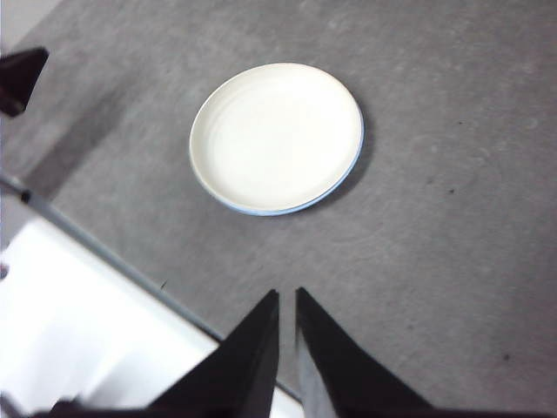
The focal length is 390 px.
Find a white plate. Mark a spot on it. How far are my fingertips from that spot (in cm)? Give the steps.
Where the fingertips would meet: pixel (288, 302), depth ~ 12.3 cm
White plate: pixel (277, 134), depth ~ 48.3 cm
Forward = object depth - fingertip depth = 48.3 - 12.3 = 36.0 cm
Right of the fingertips ~ -1.1 cm
Down from the fingertips ~ -12.0 cm
Straight-line distance = sqrt(forward**2 + right**2 + down**2) = sqrt(36.0**2 + (-1.1)**2 + (-12.0)**2) = 38.0 cm
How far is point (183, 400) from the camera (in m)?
0.069
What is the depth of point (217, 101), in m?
0.507
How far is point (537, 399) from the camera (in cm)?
32.4
